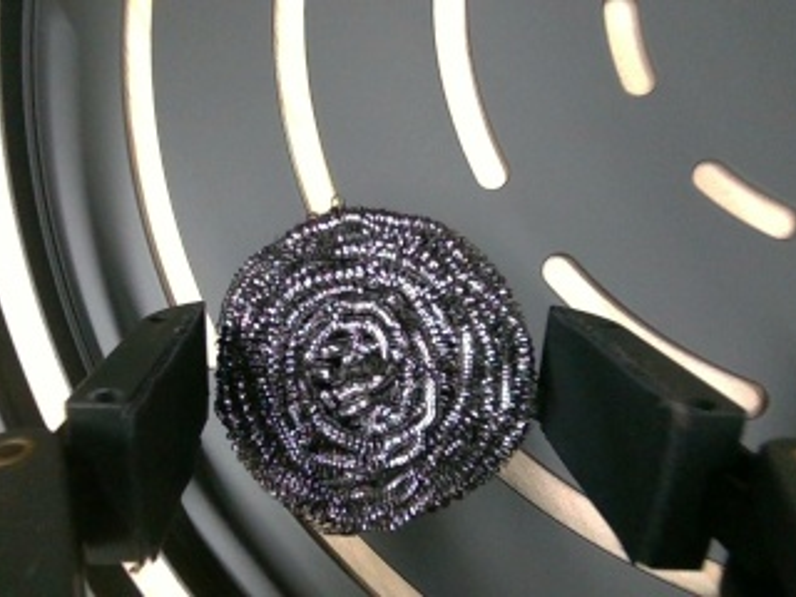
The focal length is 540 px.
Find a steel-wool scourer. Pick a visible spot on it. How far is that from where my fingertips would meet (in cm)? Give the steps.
Where the fingertips would meet: at (362, 329), depth ~ 11.2 cm
Steel-wool scourer: at (371, 366), depth ~ 7.7 cm
Ahead = object depth - fingertip depth = 7.7 - 11.2 = -3.5 cm
Right of the fingertips ~ -0.1 cm
Down from the fingertips ~ 0.3 cm
Total distance = sqrt(ahead**2 + right**2 + down**2) = sqrt((-3.5)**2 + (-0.1)**2 + 0.3**2) = 3.5 cm
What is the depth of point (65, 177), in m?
0.140
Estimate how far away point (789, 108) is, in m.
0.123
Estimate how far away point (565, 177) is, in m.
0.129
